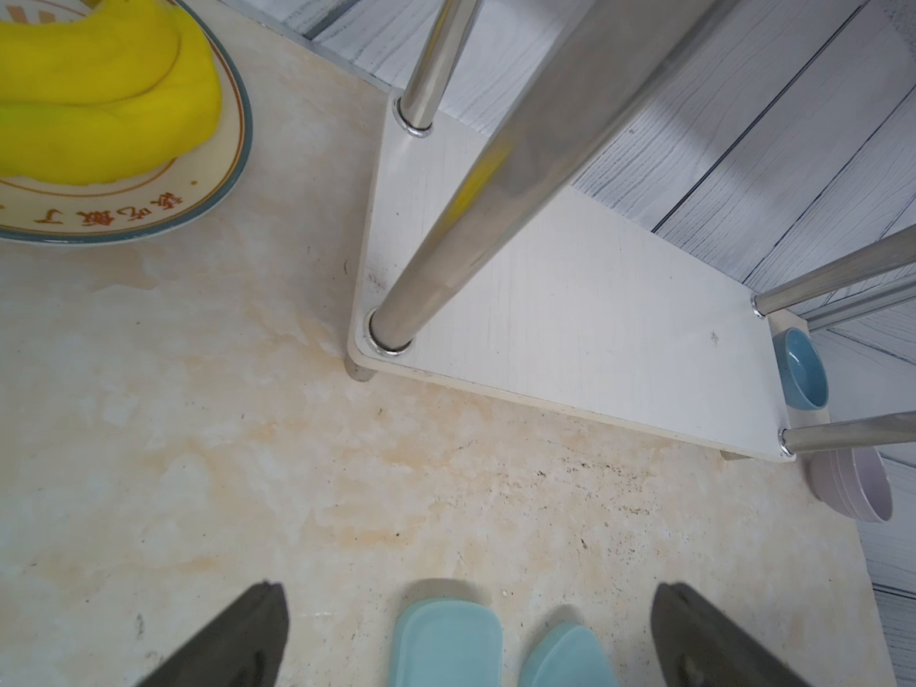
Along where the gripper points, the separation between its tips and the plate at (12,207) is 15.2 cm.
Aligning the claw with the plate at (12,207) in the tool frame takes 22.6 cm left and 6.8 cm up.
